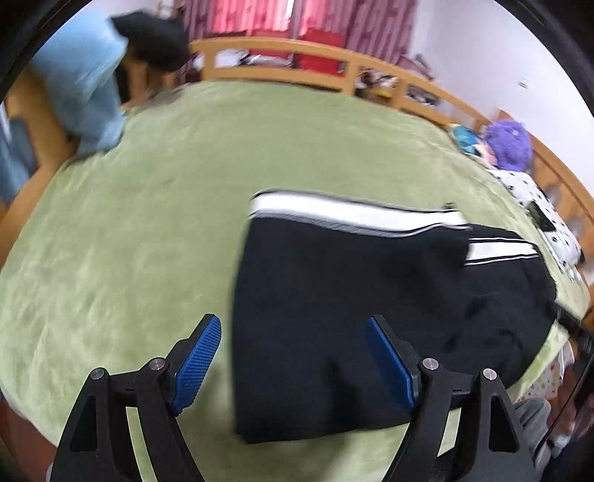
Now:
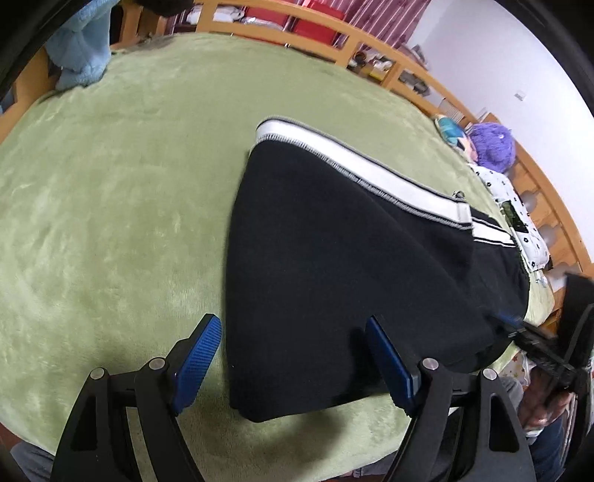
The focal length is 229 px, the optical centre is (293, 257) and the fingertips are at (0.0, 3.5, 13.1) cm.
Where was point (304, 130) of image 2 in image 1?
[292, 195]
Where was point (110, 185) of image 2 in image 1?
[141, 259]
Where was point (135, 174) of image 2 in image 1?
[161, 248]
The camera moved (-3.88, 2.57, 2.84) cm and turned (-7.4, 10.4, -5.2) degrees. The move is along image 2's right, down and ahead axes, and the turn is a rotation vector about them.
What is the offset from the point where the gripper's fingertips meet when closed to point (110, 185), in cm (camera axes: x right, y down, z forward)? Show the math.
Match in image 1: (141, 259)
Lens distortion: too large to triangulate
Depth ~ 15.0 cm
Right of the camera ~ -16.6 cm
Down from the camera ~ -6.6 cm
From the fingertips = (right, down, depth) - fingertips = (-16.6, -6.6, 15.0) - (0.0, 3.5, 13.1) = (-16.6, -10.1, 1.9) cm
Between the fingers? no
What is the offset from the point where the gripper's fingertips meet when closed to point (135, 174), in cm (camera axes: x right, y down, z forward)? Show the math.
Match in image 1: (161, 248)
Lens distortion: too large to triangulate
Depth ~ 16.5 cm
Right of the camera ~ -14.7 cm
Down from the camera ~ -7.8 cm
From the fingertips = (right, down, depth) - fingertips = (-14.7, -7.8, 16.5) - (0.0, 3.5, 13.1) = (-14.7, -11.3, 3.4) cm
Between the fingers? no
